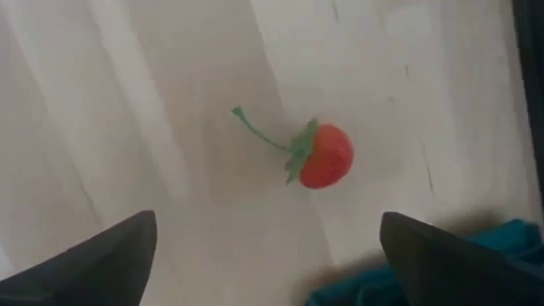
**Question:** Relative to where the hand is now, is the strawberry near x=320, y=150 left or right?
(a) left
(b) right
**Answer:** (b) right

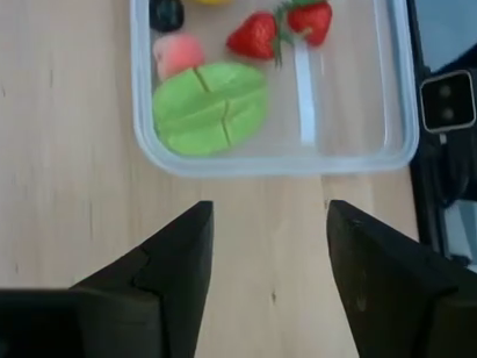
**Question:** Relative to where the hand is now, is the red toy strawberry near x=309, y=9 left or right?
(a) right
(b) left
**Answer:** (a) right

